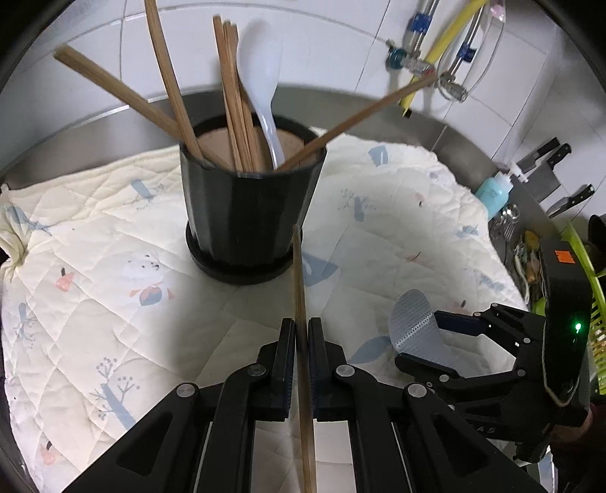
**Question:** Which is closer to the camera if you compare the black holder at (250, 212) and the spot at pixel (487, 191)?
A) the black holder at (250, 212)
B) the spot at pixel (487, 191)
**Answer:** A

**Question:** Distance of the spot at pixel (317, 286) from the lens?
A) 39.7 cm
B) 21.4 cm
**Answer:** B

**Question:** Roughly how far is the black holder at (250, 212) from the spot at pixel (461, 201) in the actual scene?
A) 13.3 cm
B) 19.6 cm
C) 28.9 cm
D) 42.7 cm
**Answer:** D

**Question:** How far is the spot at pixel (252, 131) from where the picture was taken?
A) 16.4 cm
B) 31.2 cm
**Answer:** A

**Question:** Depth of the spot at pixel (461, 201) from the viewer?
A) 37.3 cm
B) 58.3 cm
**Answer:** A

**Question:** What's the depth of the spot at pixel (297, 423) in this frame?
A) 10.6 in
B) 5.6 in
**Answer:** B

